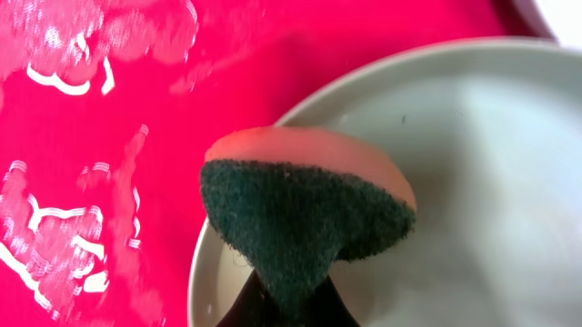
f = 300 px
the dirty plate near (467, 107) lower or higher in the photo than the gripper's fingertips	higher
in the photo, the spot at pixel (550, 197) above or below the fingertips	above
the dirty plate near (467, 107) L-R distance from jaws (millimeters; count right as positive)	60
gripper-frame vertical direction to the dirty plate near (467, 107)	up
